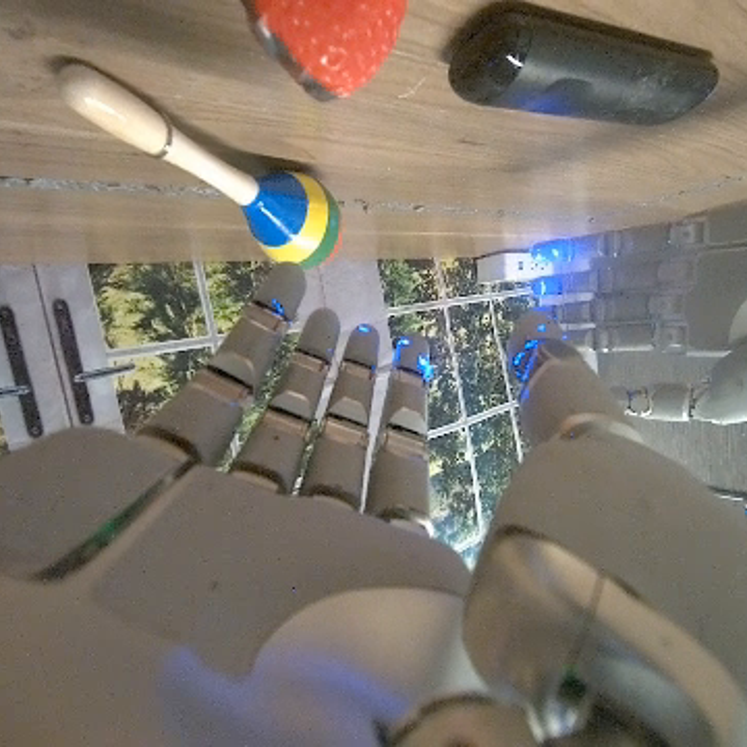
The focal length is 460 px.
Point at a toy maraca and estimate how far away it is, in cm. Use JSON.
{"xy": [293, 214], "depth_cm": 28.4}
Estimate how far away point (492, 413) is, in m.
0.892
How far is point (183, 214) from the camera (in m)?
0.375
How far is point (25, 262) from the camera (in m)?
0.465
